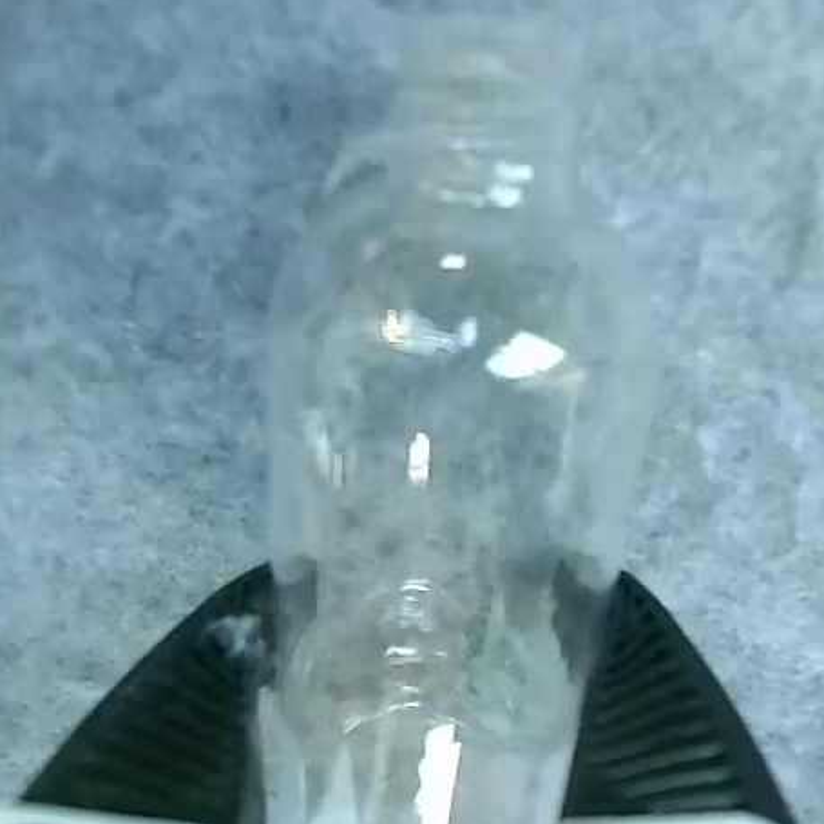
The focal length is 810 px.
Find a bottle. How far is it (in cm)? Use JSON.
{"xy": [464, 357], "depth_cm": 10.4}
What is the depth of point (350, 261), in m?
0.10
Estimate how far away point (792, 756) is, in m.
0.14
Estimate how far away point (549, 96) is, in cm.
9.4
